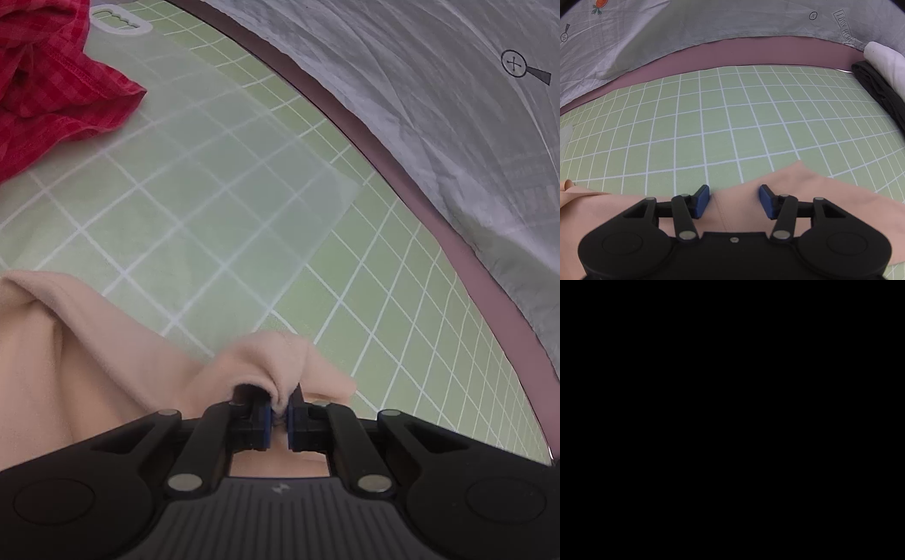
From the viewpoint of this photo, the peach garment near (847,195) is 14.8 cm away.
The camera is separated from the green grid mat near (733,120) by 22.7 cm.
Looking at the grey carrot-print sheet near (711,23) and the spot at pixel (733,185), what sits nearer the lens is the spot at pixel (733,185).
